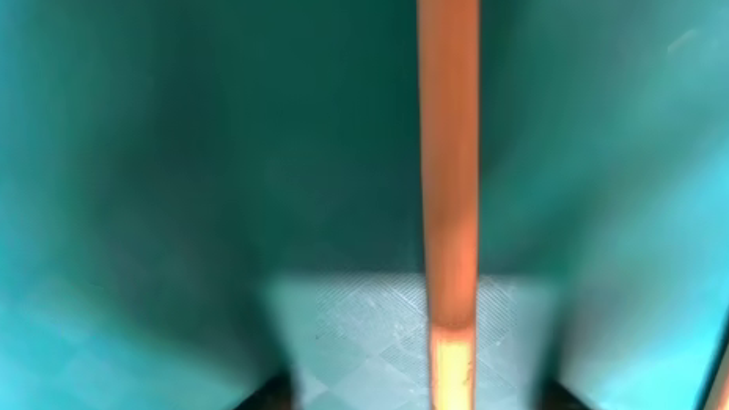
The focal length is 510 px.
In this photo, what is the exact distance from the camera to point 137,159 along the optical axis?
7.8cm

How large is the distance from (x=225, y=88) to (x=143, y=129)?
1.4 centimetres

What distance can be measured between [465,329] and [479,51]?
4.4 centimetres

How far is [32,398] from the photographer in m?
0.106

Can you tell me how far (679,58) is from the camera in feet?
0.200

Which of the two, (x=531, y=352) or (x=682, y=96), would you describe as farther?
(x=531, y=352)

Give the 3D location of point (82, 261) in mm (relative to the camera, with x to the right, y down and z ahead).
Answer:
(-46, 9, 88)

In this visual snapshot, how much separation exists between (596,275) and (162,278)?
0.233 feet

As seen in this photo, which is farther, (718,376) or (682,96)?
(718,376)

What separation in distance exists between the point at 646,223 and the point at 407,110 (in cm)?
4.0

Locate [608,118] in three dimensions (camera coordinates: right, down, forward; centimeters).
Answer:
(3.3, -1.2, 6.6)

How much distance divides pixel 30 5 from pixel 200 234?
0.120 feet

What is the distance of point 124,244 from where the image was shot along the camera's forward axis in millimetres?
85

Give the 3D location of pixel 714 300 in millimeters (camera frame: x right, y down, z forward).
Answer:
(58, 16, 78)

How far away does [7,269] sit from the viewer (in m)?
0.091

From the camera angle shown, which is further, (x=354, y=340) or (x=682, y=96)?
(x=354, y=340)

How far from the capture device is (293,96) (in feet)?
0.232

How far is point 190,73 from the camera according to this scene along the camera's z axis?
71mm

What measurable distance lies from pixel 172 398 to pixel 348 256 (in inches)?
1.96

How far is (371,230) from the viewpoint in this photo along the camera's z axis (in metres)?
0.079

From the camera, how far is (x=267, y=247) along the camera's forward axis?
83 mm
